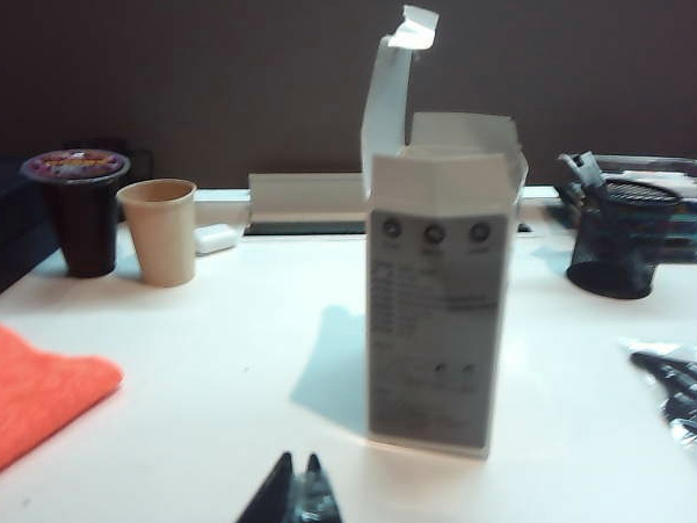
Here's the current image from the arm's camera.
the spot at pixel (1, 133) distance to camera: 0.712 m
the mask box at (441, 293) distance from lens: 0.285 m
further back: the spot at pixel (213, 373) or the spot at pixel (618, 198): the spot at pixel (618, 198)
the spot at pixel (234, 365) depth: 0.419 m
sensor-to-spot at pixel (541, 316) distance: 0.492 m
